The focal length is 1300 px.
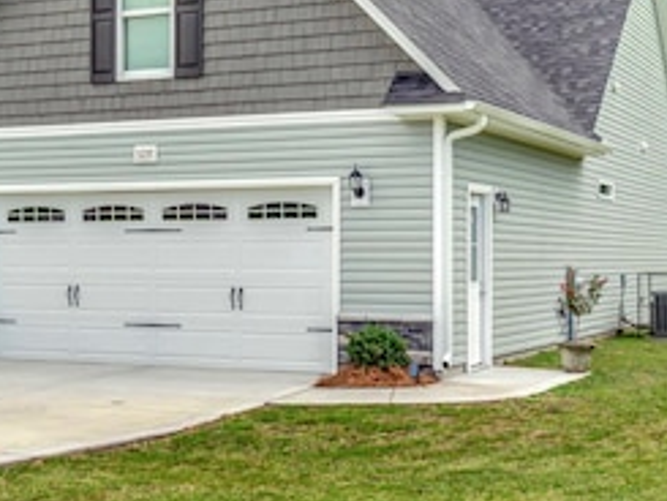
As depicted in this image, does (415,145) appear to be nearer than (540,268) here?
Yes

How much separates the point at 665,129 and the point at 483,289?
35.0 ft

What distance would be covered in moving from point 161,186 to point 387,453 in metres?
6.39

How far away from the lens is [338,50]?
14238 millimetres

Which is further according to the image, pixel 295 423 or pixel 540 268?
pixel 540 268

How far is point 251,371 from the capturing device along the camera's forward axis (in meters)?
14.7

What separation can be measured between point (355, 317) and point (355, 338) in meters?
0.45

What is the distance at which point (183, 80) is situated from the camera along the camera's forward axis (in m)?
15.0

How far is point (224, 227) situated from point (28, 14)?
149 inches

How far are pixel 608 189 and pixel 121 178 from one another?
8550 mm

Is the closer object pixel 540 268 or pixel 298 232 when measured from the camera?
pixel 298 232

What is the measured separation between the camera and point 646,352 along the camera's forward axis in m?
17.7

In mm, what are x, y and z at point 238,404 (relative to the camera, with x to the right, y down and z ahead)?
(-885, 1408, 12022)

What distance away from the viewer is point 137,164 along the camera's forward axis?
15199 mm

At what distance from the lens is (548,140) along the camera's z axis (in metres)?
16.2

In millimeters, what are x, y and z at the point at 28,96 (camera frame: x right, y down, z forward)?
(-3803, -1912, 15825)

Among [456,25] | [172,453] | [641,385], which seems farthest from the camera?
[456,25]

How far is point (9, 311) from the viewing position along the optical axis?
53.1 feet

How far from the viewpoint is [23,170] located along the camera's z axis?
51.9 ft

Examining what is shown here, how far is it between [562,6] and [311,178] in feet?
24.7

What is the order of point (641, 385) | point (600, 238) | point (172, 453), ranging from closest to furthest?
point (172, 453) → point (641, 385) → point (600, 238)

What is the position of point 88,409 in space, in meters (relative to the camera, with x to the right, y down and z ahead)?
(-2.20, 1.43, 11.63)

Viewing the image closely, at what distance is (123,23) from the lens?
15405mm
